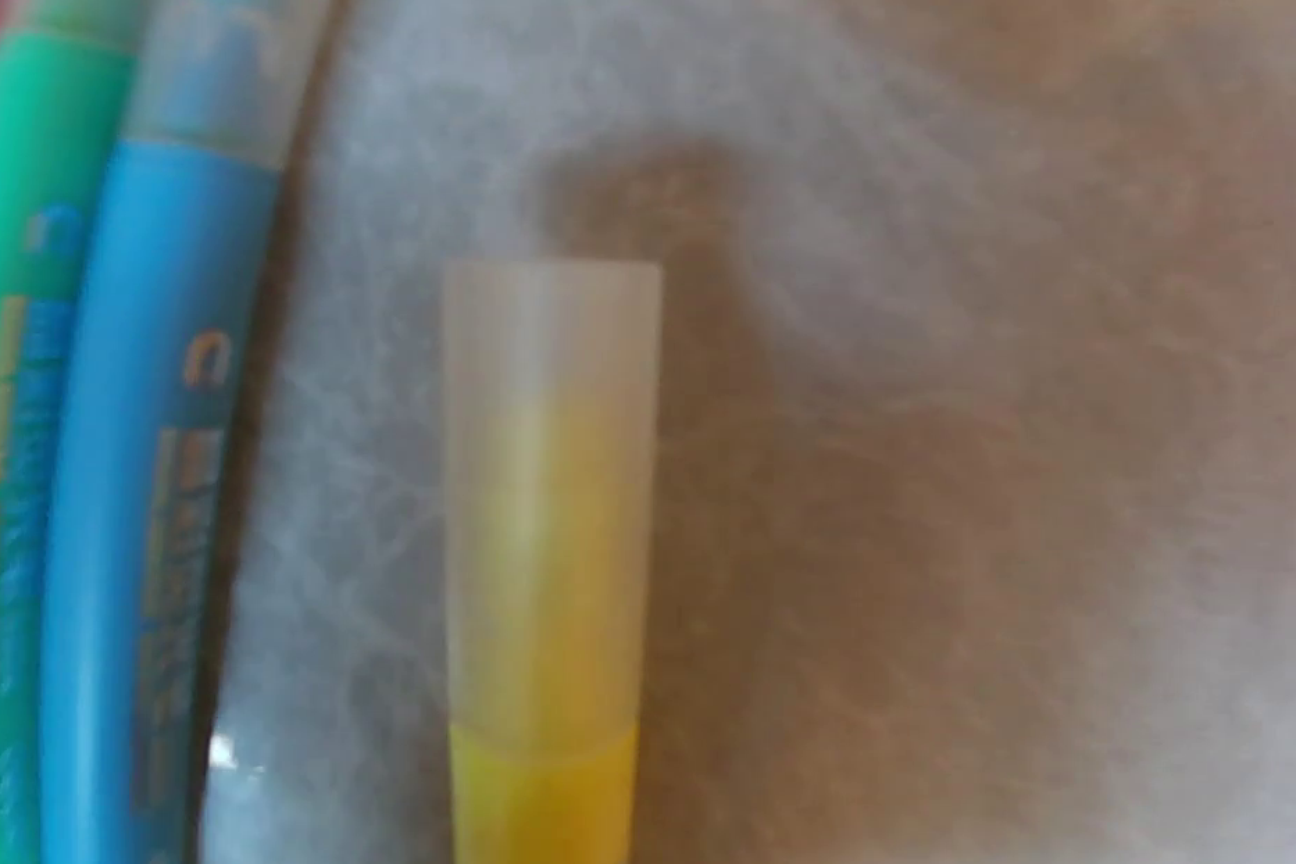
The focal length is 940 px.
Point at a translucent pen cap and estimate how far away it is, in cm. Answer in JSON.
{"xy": [553, 350], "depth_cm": 5.9}
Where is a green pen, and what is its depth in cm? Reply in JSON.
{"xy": [46, 107], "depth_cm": 6.7}
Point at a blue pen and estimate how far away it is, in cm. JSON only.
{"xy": [182, 231], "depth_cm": 7.0}
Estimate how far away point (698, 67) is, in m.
0.08
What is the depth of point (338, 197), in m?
0.08
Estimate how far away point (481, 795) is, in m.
0.07
